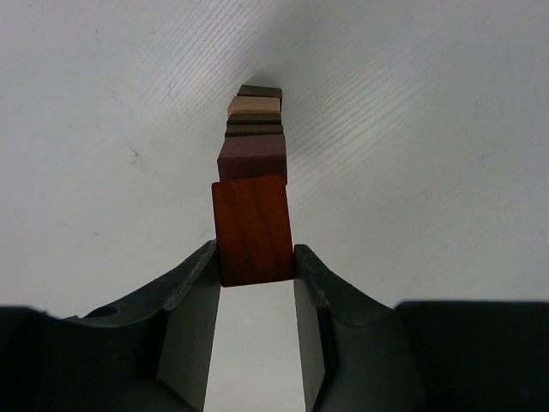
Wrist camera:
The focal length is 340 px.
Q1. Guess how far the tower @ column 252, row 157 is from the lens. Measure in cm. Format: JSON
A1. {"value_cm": 14.4}

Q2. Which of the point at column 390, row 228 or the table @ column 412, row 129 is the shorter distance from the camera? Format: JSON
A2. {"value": "table @ column 412, row 129"}

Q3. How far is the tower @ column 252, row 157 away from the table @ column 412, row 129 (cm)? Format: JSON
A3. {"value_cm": 16.3}

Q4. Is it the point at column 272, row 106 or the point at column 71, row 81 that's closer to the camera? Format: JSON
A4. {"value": "point at column 272, row 106"}

